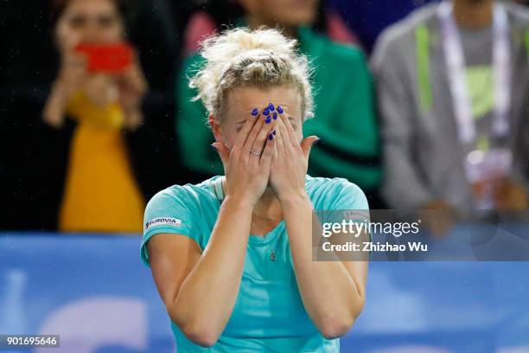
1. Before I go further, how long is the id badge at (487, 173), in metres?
It measures roughly 0.15 m.
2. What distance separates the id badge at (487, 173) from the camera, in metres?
2.70 m or so.
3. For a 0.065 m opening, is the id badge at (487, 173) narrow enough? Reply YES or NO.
NO.
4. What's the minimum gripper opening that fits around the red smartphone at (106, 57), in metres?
It's about 0.07 m across.
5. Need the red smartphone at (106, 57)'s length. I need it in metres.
Around 0.13 m, longest side.
